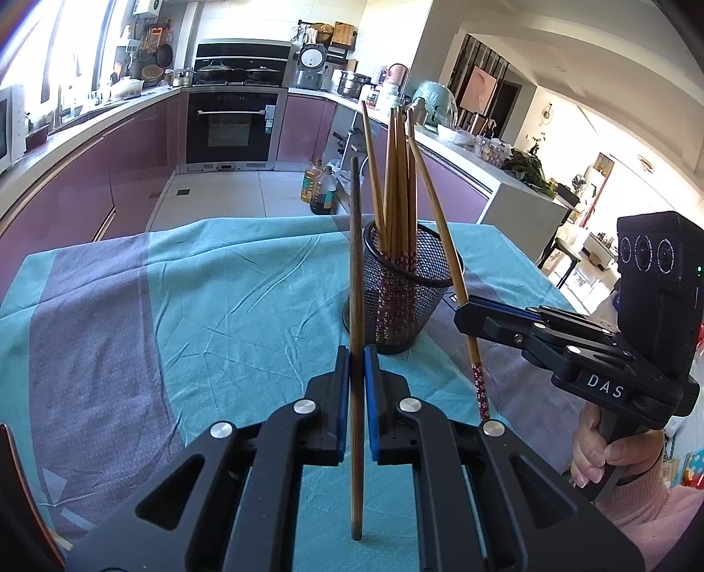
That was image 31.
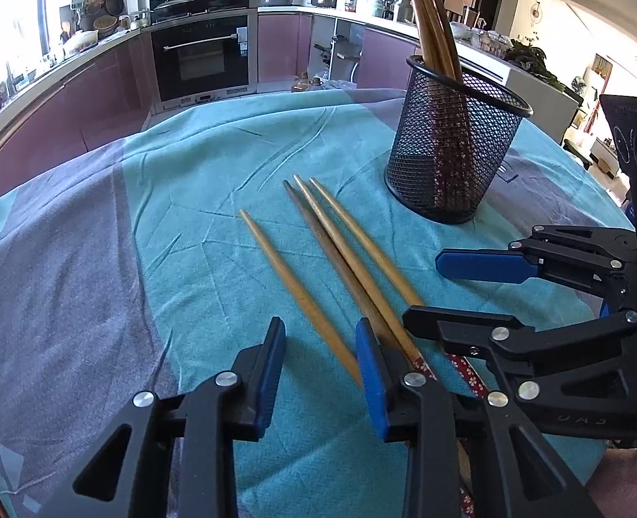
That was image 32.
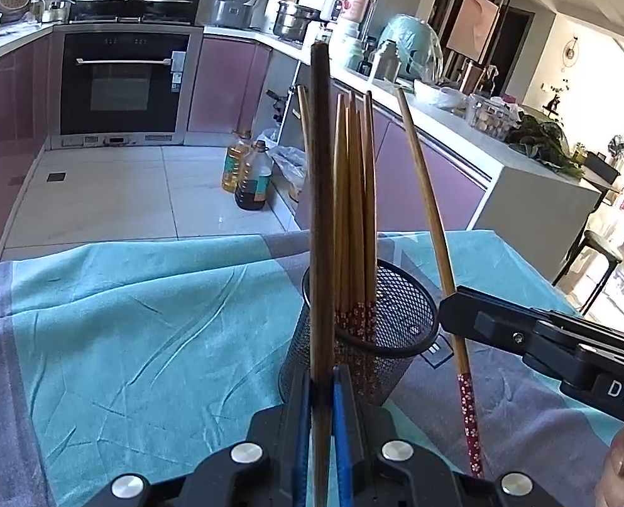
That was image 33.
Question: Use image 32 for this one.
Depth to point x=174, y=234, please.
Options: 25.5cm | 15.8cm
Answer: 15.8cm

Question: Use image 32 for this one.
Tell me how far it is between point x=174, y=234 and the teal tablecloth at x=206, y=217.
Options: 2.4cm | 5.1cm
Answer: 2.4cm

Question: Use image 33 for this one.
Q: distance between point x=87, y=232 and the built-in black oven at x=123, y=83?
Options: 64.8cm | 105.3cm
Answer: 105.3cm

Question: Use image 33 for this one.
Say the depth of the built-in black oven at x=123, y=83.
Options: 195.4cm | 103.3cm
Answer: 195.4cm

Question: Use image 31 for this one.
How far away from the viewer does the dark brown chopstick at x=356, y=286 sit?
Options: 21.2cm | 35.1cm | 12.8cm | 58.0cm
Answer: 12.8cm

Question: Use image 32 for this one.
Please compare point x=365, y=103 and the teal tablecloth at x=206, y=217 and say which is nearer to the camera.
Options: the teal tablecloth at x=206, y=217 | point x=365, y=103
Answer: the teal tablecloth at x=206, y=217

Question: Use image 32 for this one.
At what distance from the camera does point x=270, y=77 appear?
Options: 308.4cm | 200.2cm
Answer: 200.2cm

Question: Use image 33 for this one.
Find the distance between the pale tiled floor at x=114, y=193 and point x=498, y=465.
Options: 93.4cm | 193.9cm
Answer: 193.9cm

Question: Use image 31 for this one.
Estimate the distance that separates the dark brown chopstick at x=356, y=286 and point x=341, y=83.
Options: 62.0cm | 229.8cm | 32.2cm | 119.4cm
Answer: 229.8cm

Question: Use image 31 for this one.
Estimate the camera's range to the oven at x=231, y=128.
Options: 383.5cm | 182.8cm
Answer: 182.8cm

